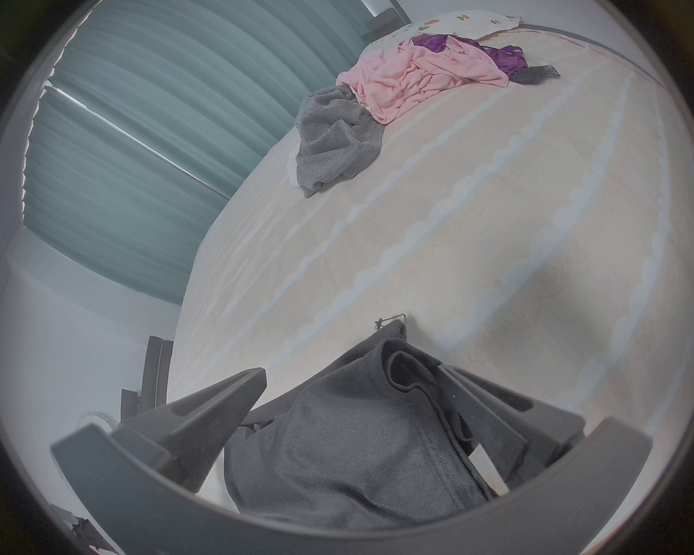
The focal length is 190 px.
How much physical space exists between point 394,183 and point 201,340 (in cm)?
51.8

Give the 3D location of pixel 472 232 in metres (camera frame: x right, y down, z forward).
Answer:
(0.091, -0.033, 0.119)

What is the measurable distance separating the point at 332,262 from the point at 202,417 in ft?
0.545

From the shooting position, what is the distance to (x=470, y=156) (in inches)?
5.45

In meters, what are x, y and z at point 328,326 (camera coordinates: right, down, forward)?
(-0.016, 0.044, 0.164)

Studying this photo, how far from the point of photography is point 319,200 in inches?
10.26

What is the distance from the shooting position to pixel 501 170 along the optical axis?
0.382 ft

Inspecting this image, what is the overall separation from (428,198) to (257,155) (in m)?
1.439

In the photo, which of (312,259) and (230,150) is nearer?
(312,259)

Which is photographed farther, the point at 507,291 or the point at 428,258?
the point at 428,258

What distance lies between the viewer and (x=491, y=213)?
113 mm

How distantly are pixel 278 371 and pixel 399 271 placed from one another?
0.160 m

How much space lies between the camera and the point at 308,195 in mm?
283

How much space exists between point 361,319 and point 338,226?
0.114m

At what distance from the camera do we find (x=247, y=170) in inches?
45.80

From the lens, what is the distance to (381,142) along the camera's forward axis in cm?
23.2

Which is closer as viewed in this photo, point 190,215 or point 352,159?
point 352,159

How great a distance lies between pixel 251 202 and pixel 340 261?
52.6 cm

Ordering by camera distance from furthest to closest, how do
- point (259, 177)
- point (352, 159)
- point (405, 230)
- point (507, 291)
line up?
point (259, 177), point (352, 159), point (405, 230), point (507, 291)

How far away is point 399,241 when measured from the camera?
154mm

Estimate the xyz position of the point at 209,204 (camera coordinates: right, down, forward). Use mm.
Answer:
(-1110, -594, 1243)

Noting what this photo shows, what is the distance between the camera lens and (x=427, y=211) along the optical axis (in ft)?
0.482

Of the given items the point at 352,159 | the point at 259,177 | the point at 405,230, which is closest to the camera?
the point at 405,230
